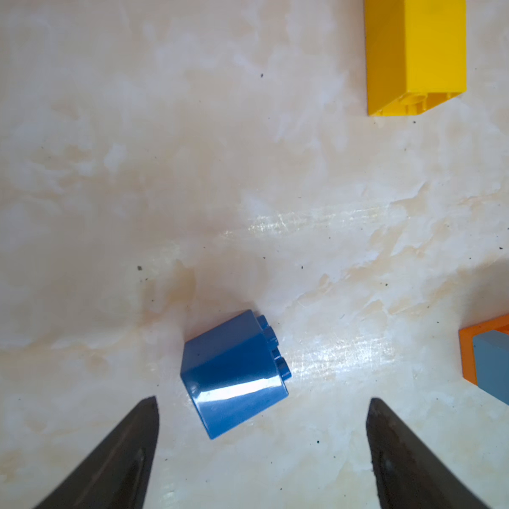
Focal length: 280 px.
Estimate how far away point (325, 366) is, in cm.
16.6
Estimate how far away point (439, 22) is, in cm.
12.8
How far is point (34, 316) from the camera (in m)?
0.134
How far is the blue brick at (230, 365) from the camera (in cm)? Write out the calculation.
Real size ≈ 4.2 cm
Edge pixels: (212, 329), (256, 414)
Size in the image = √((256 - 212)² + (414 - 329)²) = 96 px
Depth = focal length · real size / size in the image = 280 · 4.2 / 96 = 12.2 cm
